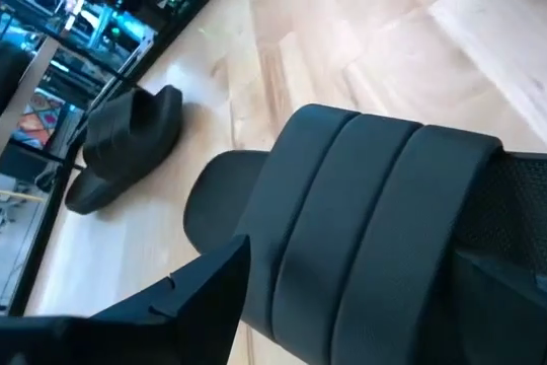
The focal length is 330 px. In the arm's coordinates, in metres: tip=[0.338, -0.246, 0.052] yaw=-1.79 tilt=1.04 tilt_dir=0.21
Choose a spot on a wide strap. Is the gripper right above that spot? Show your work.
Wide strap: pixel (372, 203)
Going straight down, the gripper lands at: (334, 243)
Error right in the picture ≈ 0.015 m
Error up in the picture ≈ 0.010 m
Picture right, in the arm's axes = (cos(yaw), sin(yaw)) = (cos(-1.79), sin(-1.79)) = (-0.217, -0.976)
Picture up, in the arm's axes = (-sin(yaw), cos(yaw)) = (0.976, -0.217)
Move = error right * picture right + error up * picture up = 0.015 * (-0.217, -0.976) + 0.010 * (0.976, -0.217) = (0.007, -0.017) m
New position = tip + move = (0.338, -0.246) + (0.007, -0.017) = (0.345, -0.263) m
Distance to move = sqrt(0.007^2 + (-0.017)^2) = 0.018 m
Lined up (within 0.02 m)? 0.018 < 0.02, so yes
